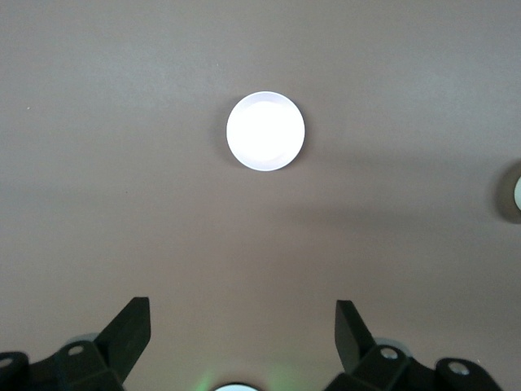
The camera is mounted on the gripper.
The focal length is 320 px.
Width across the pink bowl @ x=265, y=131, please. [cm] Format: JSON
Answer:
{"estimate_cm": 12.5}
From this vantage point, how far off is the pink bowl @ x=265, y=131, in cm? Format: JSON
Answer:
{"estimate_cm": 51.9}
